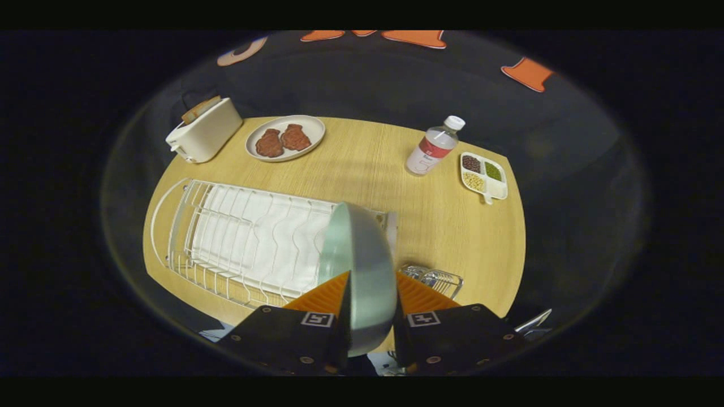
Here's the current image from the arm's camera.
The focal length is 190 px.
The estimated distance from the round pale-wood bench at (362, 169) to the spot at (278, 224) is twenty-one centimetres.
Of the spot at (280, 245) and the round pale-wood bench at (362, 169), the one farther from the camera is the round pale-wood bench at (362, 169).
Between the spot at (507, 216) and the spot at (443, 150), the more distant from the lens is the spot at (507, 216).
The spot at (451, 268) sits thirty-four centimetres from the camera.
